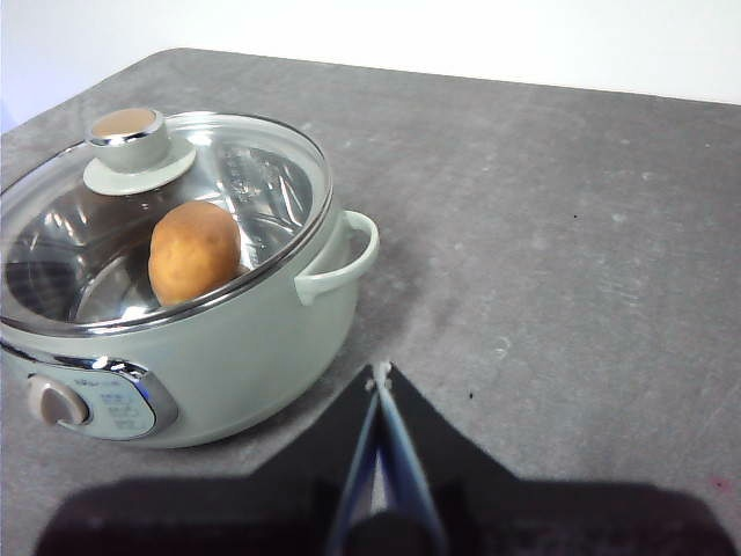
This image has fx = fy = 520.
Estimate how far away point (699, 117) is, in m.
0.629
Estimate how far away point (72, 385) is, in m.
0.291
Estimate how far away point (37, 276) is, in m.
0.369
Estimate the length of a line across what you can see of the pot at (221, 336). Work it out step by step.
Physical size ≈ 25.1 cm
Opposite edges: (189, 112), (189, 445)
Size in pixels = 445 − 112 = 333 px
